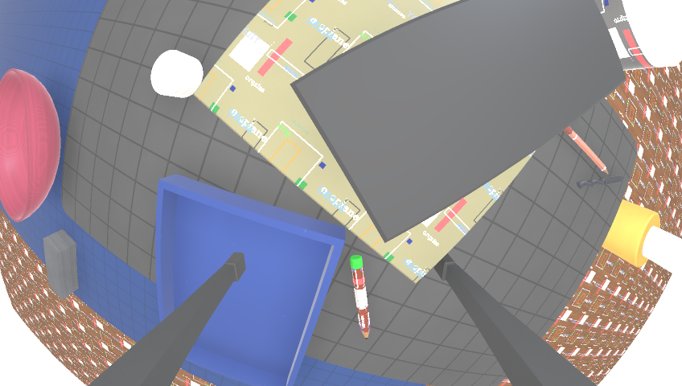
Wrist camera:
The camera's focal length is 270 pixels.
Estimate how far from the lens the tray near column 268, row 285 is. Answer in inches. I'd say 8.9 inches.
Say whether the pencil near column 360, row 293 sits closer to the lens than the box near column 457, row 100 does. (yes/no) no
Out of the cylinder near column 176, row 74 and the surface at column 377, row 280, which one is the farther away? The surface at column 377, row 280, it's more distant.
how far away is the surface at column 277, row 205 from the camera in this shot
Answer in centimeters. Looks like 21.2 centimeters.
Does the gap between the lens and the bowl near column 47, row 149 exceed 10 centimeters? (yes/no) yes
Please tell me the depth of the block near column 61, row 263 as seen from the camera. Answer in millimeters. Approximately 204 millimeters.
